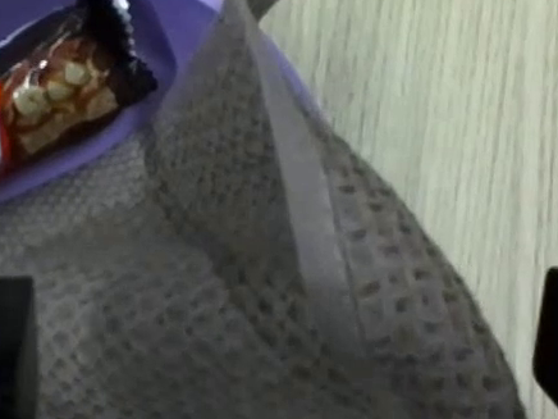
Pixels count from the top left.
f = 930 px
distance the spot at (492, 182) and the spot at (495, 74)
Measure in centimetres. Just about 2.9 centimetres.
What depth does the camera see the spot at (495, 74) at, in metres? I'd say 0.266 metres.
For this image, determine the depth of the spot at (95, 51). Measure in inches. Approximately 8.5 inches.
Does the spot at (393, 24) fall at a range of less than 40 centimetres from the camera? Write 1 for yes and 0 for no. 1
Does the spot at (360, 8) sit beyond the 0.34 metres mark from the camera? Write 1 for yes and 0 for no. 0
